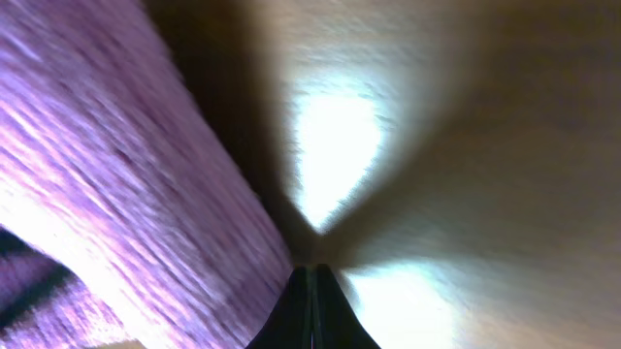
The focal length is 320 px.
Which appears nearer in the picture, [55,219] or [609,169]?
[609,169]

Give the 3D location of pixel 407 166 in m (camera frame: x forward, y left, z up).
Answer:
(0.073, -0.023, 0.002)

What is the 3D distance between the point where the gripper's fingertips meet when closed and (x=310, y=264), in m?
0.012

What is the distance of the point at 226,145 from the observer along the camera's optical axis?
9.6 centimetres

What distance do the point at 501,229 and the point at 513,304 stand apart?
0.024 metres

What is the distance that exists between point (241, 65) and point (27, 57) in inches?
1.69

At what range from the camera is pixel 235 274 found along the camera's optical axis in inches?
3.53

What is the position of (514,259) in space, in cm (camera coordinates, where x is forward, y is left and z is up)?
(7.3, -4.8, -2.0)

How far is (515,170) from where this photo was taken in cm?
6.3

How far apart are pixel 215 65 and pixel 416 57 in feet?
0.166

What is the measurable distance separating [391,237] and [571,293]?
1.62 inches

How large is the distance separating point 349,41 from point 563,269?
69 mm

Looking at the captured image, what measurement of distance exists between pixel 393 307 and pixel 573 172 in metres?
0.063

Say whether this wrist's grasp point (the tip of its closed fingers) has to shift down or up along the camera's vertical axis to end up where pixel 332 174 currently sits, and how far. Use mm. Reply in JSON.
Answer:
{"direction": "up", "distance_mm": 35}

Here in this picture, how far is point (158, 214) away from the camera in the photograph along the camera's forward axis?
0.258 ft

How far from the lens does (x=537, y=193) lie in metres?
0.064

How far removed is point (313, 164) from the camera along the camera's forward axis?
0.278 feet

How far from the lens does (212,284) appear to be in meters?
0.088

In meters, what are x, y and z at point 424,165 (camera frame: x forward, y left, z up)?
(0.071, -0.026, 0.002)

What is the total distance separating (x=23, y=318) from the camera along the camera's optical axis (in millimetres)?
130

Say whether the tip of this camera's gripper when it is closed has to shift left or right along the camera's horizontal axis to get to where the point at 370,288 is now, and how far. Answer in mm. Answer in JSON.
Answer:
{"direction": "right", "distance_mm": 20}

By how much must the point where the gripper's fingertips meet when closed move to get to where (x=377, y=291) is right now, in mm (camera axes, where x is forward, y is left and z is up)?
(3, -22, -2)

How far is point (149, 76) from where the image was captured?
7.4 centimetres

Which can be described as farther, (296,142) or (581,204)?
(296,142)

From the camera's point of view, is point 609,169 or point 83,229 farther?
point 83,229
